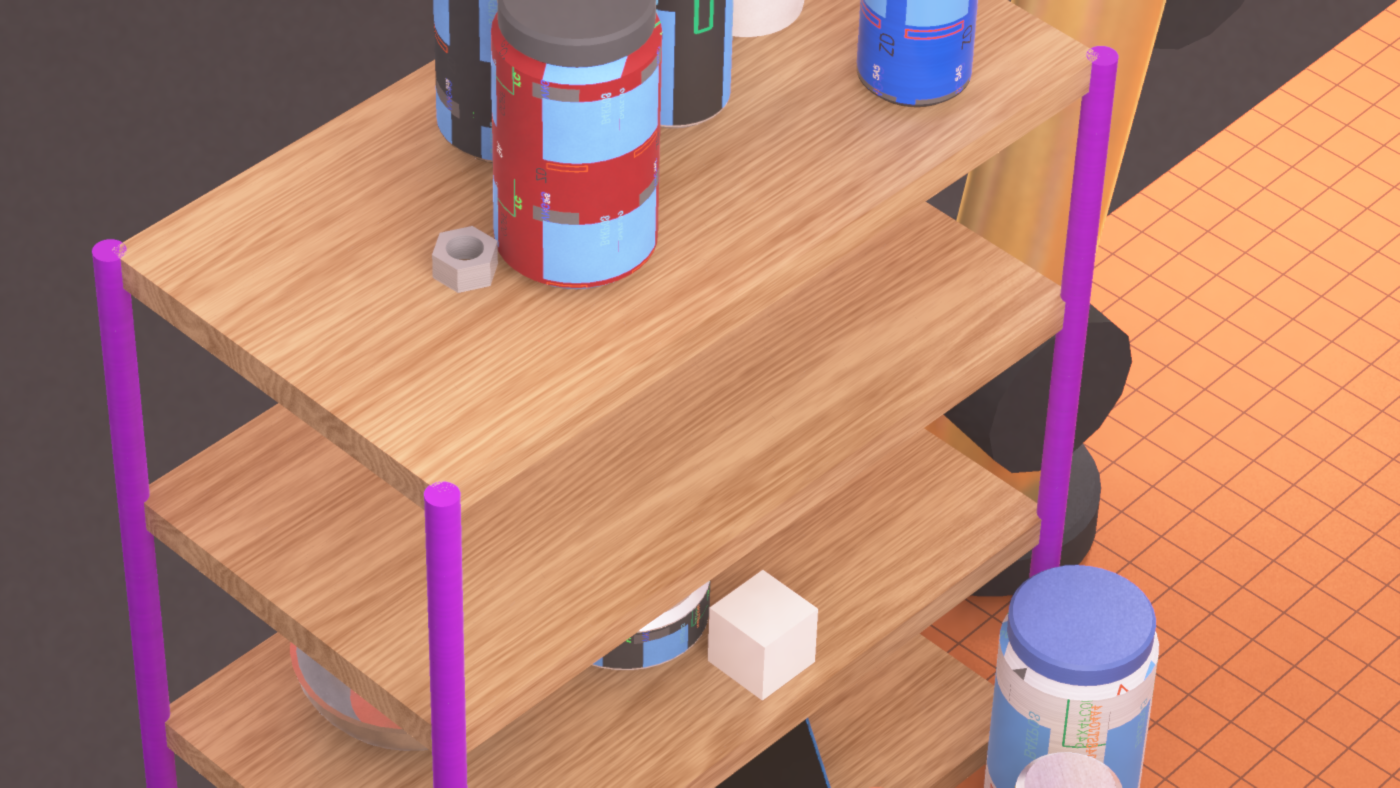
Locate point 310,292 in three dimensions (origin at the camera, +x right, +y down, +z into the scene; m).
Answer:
(-0.168, -0.044, 1.788)

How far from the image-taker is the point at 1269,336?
2476 millimetres

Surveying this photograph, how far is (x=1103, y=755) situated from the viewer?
2.108 metres

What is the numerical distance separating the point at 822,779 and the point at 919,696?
8.8 cm

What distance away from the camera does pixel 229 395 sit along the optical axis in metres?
3.379

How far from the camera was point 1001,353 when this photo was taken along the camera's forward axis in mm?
1997

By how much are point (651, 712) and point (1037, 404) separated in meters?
0.327

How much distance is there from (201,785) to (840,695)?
957 millimetres

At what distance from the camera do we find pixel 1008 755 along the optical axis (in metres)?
2.129

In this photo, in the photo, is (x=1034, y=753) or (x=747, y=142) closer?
(x=747, y=142)

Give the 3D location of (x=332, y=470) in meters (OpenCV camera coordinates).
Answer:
(-0.171, 0.036, 1.921)

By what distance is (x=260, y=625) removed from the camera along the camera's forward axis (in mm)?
3189

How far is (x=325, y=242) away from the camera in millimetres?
1812

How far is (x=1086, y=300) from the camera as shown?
2.018 m

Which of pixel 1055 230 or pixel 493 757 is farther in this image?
pixel 1055 230

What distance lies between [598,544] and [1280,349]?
2.317 feet

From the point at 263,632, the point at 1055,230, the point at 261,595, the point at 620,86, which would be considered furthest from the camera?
the point at 263,632

